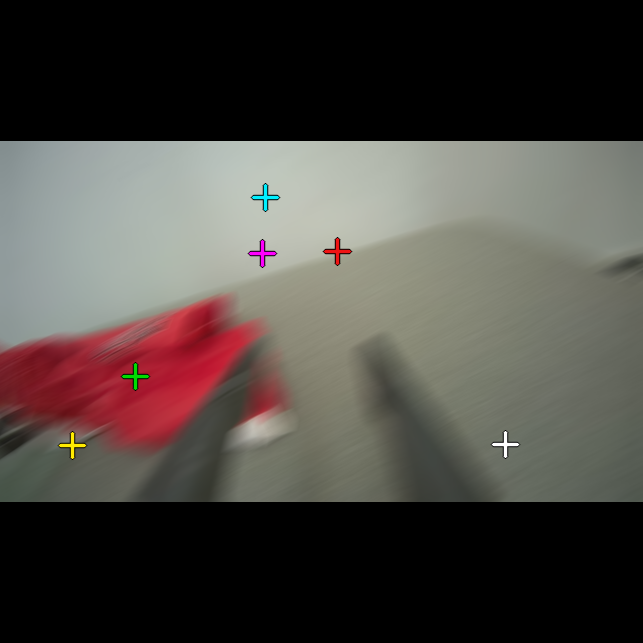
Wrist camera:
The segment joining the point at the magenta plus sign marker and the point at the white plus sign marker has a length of 22 inches.
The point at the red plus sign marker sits 23 inches from the camera.
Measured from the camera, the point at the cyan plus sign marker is 20 inches away.
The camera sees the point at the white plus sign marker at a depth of 5 inches.
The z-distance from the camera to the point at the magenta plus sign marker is 23 inches.
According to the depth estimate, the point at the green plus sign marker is 8 inches from the camera.
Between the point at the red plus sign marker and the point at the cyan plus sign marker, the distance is 8 inches.
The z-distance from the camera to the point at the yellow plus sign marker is 8 inches.
